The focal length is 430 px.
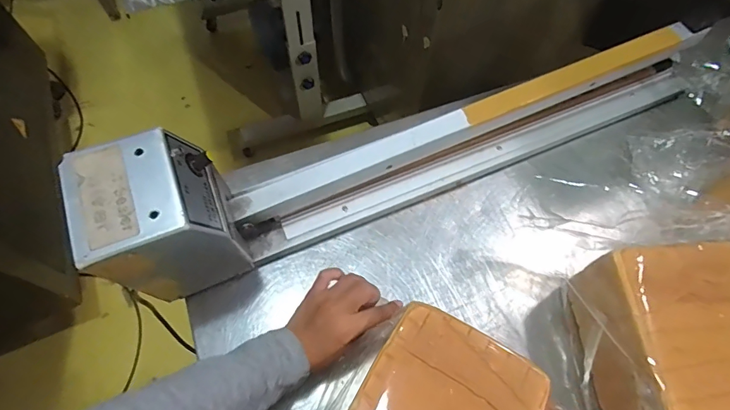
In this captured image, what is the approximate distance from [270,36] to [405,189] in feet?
4.011

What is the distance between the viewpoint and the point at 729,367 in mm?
386

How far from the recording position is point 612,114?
0.642 m

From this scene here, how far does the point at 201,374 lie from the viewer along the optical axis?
0.392 metres

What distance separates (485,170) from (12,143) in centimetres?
137.8

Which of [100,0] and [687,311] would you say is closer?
[687,311]

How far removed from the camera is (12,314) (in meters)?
1.189

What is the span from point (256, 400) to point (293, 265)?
18.0 centimetres

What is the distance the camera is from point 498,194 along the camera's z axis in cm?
59.7

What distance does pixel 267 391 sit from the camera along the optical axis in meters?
0.409

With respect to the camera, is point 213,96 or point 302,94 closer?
point 302,94

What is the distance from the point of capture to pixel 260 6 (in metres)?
1.496

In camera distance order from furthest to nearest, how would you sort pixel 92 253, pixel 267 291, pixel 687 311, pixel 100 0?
1. pixel 100 0
2. pixel 267 291
3. pixel 687 311
4. pixel 92 253

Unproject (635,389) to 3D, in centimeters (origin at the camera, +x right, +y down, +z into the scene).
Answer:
(25.8, 17.6, 42.0)

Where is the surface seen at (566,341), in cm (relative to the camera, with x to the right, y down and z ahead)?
(24.0, 16.2, 52.1)

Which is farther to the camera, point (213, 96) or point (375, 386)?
point (213, 96)

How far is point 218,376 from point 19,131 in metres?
1.285

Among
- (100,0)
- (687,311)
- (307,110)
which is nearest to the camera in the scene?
(687,311)

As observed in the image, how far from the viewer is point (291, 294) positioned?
543mm

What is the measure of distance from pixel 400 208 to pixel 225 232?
249 millimetres

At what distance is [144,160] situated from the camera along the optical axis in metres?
0.376

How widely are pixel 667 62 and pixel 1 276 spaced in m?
1.518

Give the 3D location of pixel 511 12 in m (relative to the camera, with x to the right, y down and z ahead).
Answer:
(0.427, -0.559, 1.248)
